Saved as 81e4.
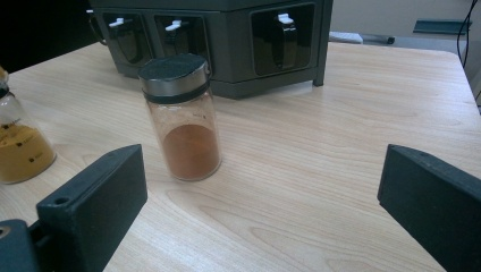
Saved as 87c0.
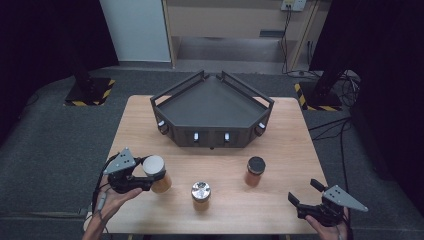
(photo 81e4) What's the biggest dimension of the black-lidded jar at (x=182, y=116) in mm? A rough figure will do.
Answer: 112 mm end to end.
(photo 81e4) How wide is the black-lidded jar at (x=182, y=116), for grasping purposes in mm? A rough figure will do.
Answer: About 54 mm.
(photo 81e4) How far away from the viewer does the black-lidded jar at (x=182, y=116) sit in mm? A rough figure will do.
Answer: The black-lidded jar at (x=182, y=116) sits about 198 mm away.
